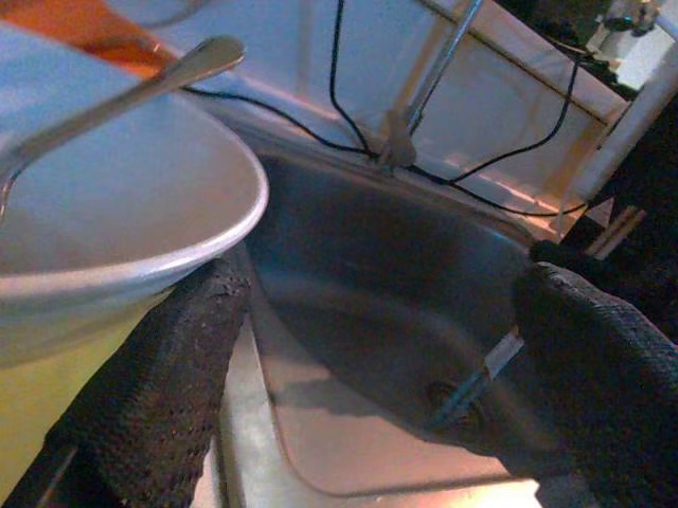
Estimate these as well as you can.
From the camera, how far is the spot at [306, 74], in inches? 18.8
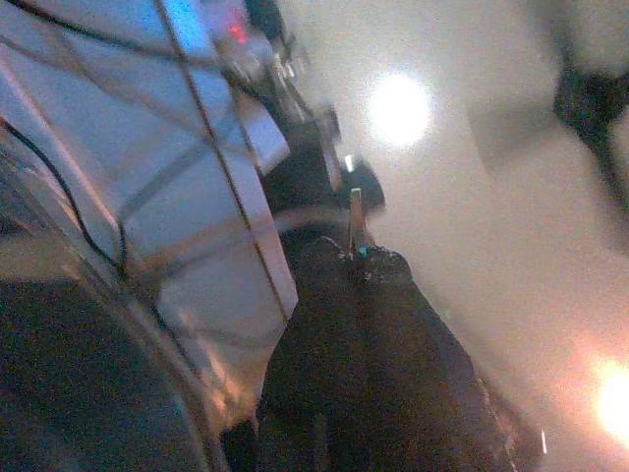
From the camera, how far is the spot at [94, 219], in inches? 18.2
